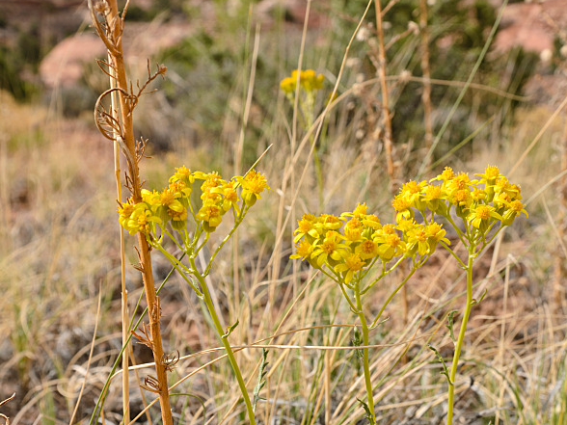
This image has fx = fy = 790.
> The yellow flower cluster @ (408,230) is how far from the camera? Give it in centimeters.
Roughly 39.0 centimeters.
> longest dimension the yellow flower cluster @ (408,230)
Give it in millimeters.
119 millimeters.
